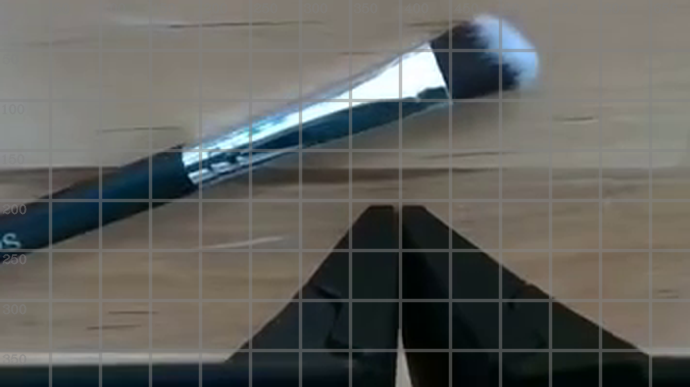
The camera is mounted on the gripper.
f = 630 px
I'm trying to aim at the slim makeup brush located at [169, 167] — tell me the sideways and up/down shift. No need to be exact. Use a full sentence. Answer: In its own frame, the gripper should go toward the slim makeup brush located at [169, 167] by 4 cm left and 1 cm up.
